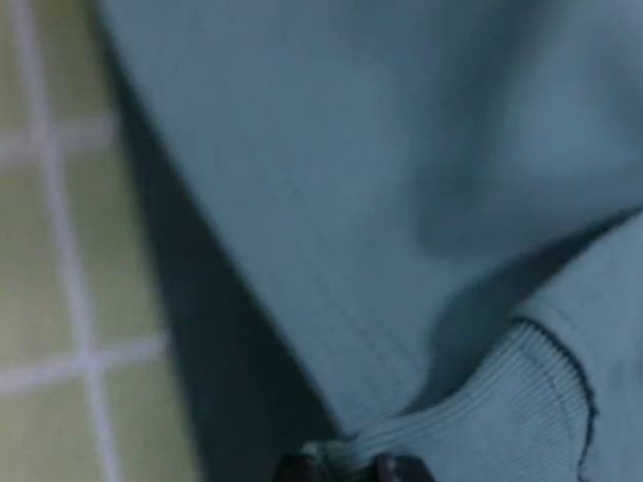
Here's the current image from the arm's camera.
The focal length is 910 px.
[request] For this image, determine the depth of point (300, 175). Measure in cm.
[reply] 17.4 cm.
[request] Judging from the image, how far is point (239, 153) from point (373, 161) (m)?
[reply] 0.025 m.
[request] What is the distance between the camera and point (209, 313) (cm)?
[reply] 17.4 cm.
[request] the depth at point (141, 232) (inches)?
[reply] 6.8 in.
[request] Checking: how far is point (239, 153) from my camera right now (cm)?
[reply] 17.2 cm.
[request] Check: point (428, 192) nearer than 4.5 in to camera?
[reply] No.
